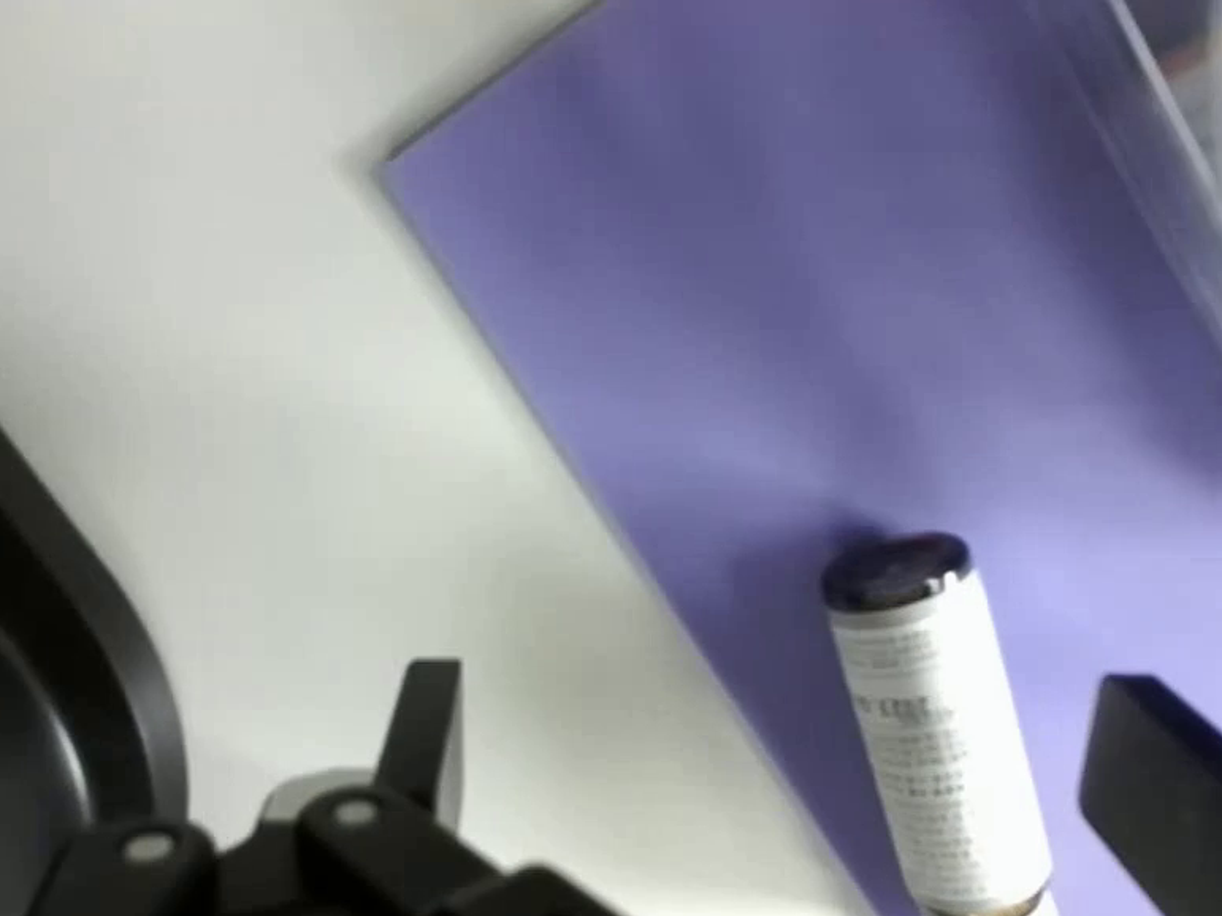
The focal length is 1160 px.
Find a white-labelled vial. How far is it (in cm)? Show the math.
Position in the image: (945, 745)
Edges: (867, 749), (1014, 710)
Span in pixels = √((1014 - 867)² + (749 - 710)²) = 152 px
Real span ≈ 2.3 cm
Distance from the camera = focal length · real span / span in pixels = 1160 · 2.3 / 152 = 17.6 cm
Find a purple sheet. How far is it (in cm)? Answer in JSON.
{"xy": [653, 286], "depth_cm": 18.2}
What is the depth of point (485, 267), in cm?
18.2
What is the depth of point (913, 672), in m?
0.18
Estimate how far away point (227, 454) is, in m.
0.19
